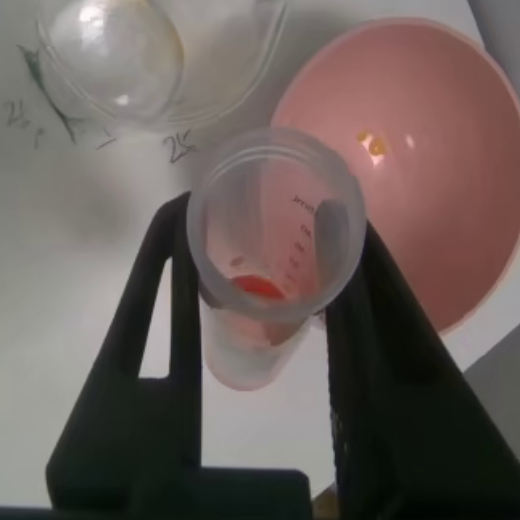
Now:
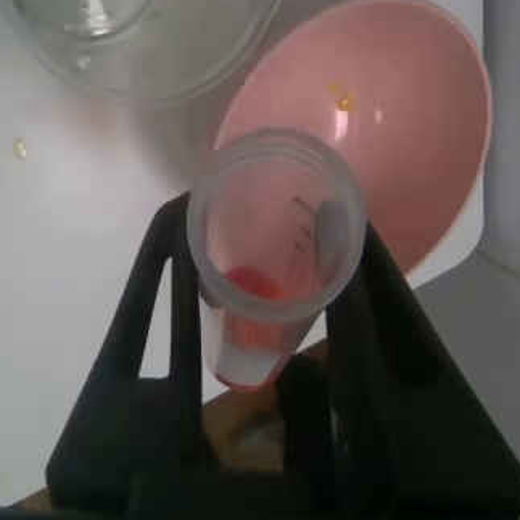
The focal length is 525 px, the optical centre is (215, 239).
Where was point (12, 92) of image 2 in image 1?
[67, 190]
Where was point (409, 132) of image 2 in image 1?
[447, 157]
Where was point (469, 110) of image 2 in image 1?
[498, 116]
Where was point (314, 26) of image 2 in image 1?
[325, 57]
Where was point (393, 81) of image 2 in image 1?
[416, 112]
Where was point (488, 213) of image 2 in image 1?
out of view
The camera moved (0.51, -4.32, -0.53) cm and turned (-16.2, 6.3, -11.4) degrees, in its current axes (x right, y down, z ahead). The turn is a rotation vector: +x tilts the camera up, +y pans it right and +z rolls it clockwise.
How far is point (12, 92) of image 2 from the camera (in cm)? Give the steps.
In image 1: (67, 190)
Lens distortion: small
Without the rotation = (67, 190) rotated by (16.2, -6.3, 11.4) degrees = (18, -12)
Shift in y = -12 - 92 = -104 px
Pixels from centre = -12 - 239 = -251 px
Depth = (focal length * move down - pixels from centre * move ahead) / shift = (525 * (-4.32) - (-251) * (-0.53)) / (-104) = (-2268 - 133.03) / (-104) = -2401.03 / (-104) = 23.1 cm
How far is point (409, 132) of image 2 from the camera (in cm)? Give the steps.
In image 1: (447, 157)
Lens distortion: small
Without the rotation = (447, 157) rotated by (16.2, -6.3, 11.4) degrees = (422, 47)
Shift in y = 47 - 132 = -85 px
Pixels from centre = 47 - 239 = -192 px
Depth = (focal length * move down - pixels from centre * move ahead) / shift = (525 * (-4.32) - (-192) * (-0.53)) / (-85) = (-2268 - 101.76) / (-85) = -2369.76 / (-85) = 27.9 cm
